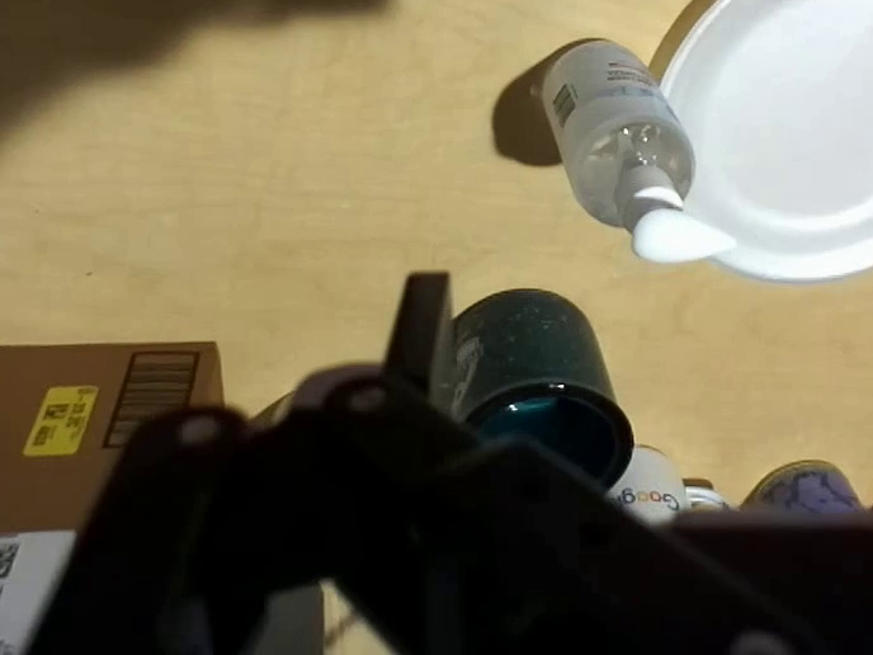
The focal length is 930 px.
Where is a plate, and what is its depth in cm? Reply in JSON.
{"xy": [848, 75], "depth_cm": 52.0}
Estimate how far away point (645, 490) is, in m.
0.622
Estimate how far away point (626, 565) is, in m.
0.080
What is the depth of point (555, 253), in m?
0.558
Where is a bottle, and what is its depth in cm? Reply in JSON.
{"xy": [616, 126], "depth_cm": 41.0}
